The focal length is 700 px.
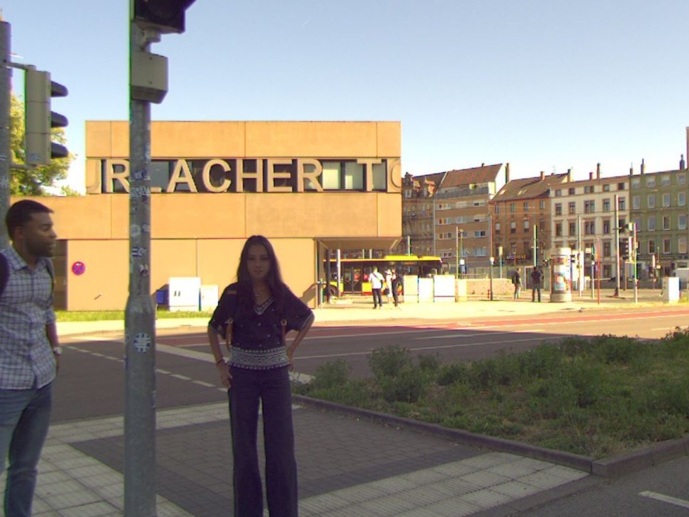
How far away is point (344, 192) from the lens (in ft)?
95.0

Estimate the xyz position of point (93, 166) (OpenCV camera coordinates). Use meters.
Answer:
(-10.13, -3.61, 29.31)

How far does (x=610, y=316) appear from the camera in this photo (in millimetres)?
21899

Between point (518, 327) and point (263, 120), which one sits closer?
point (518, 327)

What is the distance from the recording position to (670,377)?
8.29 metres

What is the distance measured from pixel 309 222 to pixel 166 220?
5.75m

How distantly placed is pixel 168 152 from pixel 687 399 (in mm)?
25430

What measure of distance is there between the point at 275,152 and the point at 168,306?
850cm

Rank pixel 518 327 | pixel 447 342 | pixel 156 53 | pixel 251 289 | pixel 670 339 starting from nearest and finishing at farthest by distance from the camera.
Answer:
pixel 156 53 → pixel 251 289 → pixel 670 339 → pixel 447 342 → pixel 518 327

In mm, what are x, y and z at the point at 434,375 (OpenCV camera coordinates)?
(1191, 1482, 9092)

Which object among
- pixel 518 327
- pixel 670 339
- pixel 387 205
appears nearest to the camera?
pixel 670 339

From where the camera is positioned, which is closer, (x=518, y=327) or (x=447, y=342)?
(x=447, y=342)

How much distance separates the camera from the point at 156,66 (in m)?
3.75

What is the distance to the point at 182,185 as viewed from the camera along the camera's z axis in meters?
29.3

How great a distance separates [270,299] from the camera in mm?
3979

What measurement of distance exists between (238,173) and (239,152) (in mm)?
808

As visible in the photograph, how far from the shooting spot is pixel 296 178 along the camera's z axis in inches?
1147

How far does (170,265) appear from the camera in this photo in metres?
29.1

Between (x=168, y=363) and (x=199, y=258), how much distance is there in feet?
60.8

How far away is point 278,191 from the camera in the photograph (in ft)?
95.2

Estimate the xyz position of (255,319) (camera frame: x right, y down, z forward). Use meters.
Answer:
(-0.48, 0.32, 3.88)

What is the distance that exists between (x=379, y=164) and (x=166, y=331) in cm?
1499

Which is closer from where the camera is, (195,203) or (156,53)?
(156,53)
